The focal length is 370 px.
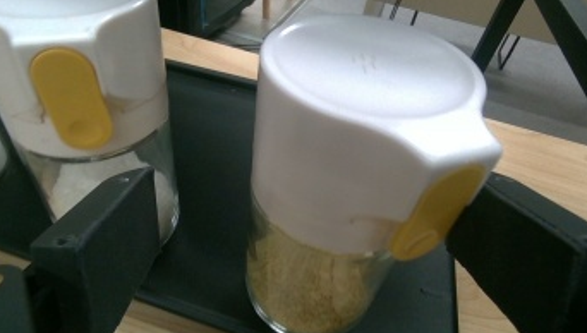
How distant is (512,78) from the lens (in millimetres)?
1746

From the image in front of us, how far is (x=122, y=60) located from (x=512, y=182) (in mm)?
110

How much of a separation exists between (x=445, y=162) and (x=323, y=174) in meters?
0.028

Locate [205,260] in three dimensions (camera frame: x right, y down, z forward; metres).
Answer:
(-0.047, 0.049, 0.195)

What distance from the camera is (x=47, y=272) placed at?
2.39 inches

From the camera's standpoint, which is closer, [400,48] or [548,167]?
[400,48]

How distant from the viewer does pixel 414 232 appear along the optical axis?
0.323ft

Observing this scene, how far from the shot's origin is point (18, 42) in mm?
87

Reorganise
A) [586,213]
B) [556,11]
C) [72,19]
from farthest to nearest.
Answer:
[586,213]
[556,11]
[72,19]

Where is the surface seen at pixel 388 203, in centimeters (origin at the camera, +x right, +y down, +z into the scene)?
(2.3, 0.9, 9.2)

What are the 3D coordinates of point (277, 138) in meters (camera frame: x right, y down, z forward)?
(-0.004, -0.007, 0.096)

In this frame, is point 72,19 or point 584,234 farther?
point 72,19

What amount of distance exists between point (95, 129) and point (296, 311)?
100mm

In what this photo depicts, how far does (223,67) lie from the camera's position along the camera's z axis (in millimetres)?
346

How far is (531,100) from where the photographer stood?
5.317 ft

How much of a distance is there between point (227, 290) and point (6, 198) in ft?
0.468

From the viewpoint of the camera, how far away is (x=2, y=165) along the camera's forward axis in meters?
0.215

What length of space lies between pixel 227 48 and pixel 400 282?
27.8 centimetres

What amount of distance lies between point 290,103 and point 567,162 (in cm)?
31.0

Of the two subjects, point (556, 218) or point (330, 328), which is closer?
point (556, 218)

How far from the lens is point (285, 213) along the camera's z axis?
0.111 m

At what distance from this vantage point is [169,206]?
7.06 inches

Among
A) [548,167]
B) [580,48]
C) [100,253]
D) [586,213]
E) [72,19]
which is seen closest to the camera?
[100,253]
